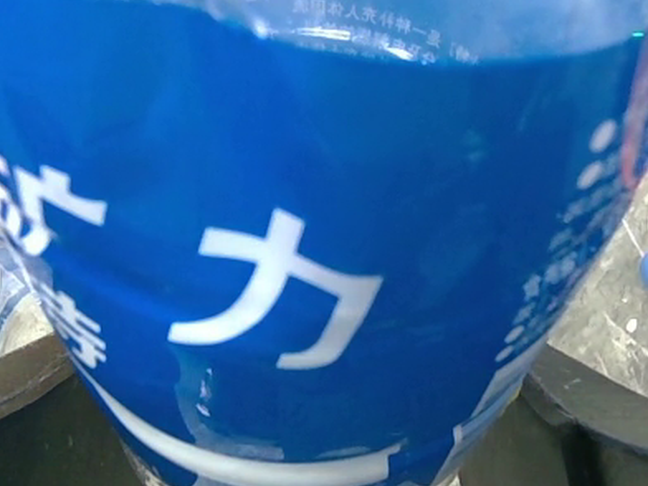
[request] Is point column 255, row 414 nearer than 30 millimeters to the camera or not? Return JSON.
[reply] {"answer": false}
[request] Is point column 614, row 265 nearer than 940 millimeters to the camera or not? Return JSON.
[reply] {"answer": true}
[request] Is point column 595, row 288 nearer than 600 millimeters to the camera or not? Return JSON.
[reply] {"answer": true}
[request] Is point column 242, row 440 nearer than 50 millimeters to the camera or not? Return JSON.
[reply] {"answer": false}
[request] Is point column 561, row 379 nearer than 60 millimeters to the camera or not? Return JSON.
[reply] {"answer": false}
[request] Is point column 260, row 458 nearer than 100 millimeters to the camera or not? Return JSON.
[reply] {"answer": true}
